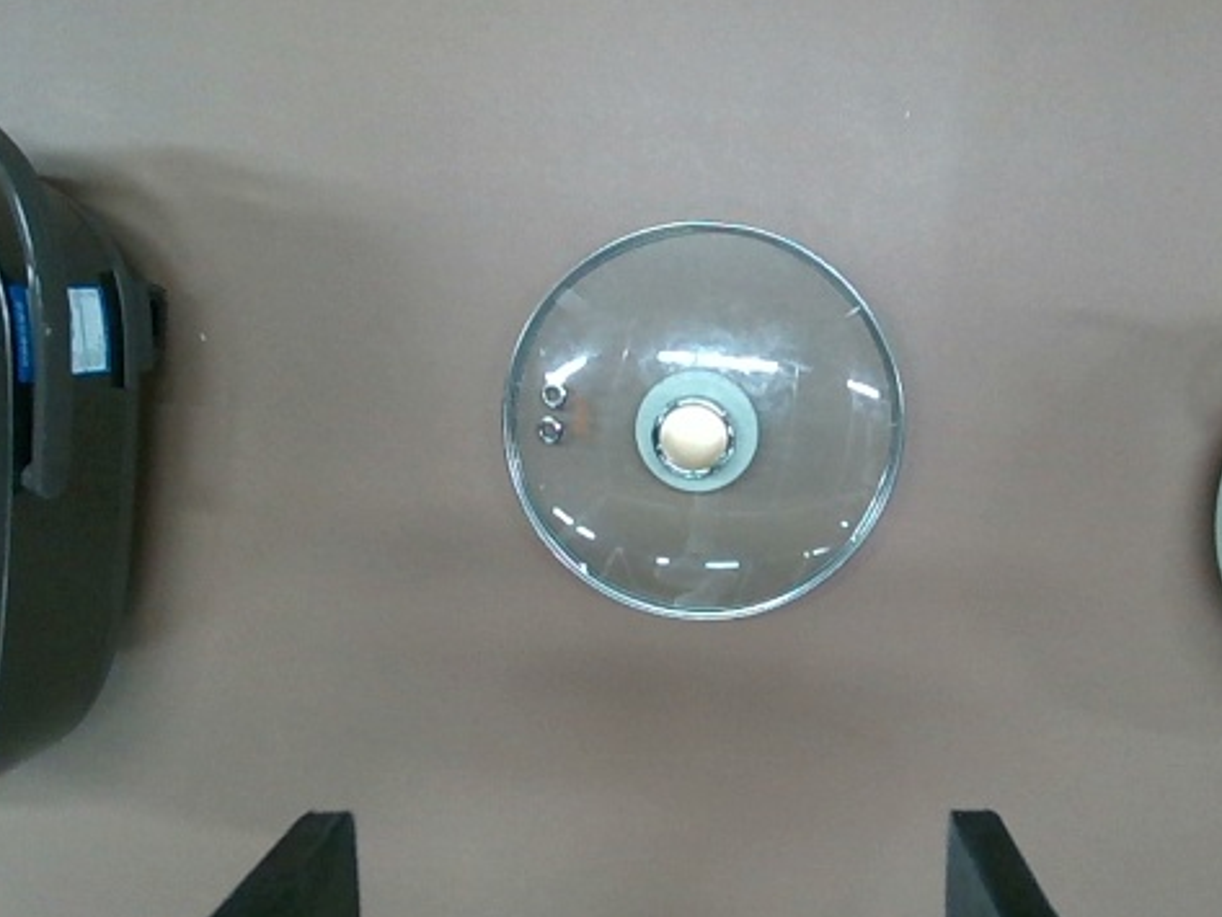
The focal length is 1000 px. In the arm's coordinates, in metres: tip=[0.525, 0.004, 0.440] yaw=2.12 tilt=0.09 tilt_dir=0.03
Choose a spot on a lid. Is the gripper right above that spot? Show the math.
Lid: pixel (704, 450)
Going straight down, the gripper lands at: (733, 445)
Error right in the picture ≈ -0.016 m
Error up in the picture ≈ -0.001 m
Picture right, in the arm's axes = (cos(yaw), sin(yaw)) = (cos(2.12), sin(2.12)) = (-0.522, 0.853)
Picture up, in the arm's axes = (-sin(yaw), cos(yaw)) = (-0.853, -0.522)
Move = error right × picture right + error up × picture up = -0.016 × (-0.522, 0.853) + (-0.001) × (-0.853, -0.522) = (0.009, -0.013) m
New position = tip + move = (0.525, 0.004) + (0.009, -0.013) = (0.534, -0.009) m
Distance to move = √(0.009² + (-0.013)²) = 0.016 m
Lined up (within 0.02 m)? 0.016 < 0.02, so yes
